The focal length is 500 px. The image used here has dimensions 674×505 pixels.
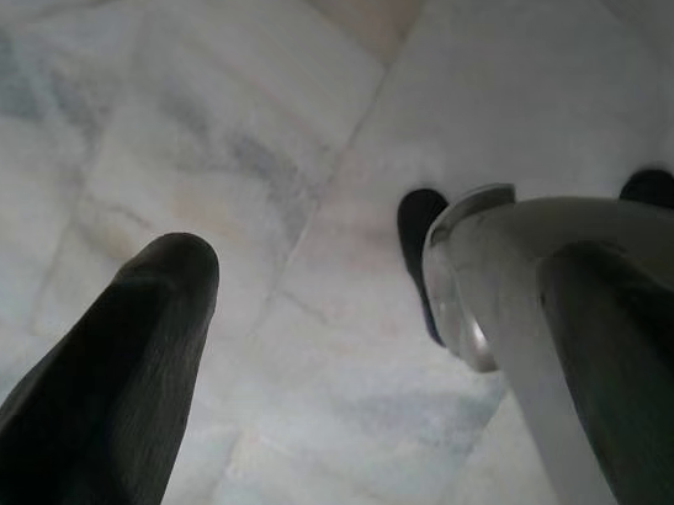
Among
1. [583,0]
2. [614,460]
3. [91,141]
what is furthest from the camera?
[91,141]

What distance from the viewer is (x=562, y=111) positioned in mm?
558

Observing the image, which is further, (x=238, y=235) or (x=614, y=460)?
(x=238, y=235)

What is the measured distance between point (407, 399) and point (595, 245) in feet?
1.84

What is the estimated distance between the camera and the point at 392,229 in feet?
1.93

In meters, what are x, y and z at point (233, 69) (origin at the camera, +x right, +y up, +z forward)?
(-0.124, 0.220, 0.598)

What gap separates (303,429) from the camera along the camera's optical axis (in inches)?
25.16

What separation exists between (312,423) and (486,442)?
0.22 metres

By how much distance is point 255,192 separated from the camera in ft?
1.95

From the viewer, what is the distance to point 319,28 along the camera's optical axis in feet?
1.90

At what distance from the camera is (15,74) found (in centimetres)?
62.8

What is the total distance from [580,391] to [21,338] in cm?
72.7

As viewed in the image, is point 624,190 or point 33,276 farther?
point 33,276

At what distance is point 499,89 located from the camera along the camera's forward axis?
1.862ft

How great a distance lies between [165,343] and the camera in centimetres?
7.3

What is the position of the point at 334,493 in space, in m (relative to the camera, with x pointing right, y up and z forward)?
(-0.003, -0.307, 0.648)

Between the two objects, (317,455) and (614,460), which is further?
(317,455)

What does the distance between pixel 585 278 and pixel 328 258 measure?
518mm

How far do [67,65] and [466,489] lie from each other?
0.73 m

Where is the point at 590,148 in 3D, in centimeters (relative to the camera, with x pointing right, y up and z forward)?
(28.8, 11.8, 56.0)

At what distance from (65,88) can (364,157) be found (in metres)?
0.39

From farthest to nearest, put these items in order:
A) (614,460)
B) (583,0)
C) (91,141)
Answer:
(91,141)
(583,0)
(614,460)

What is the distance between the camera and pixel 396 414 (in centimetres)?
62.7
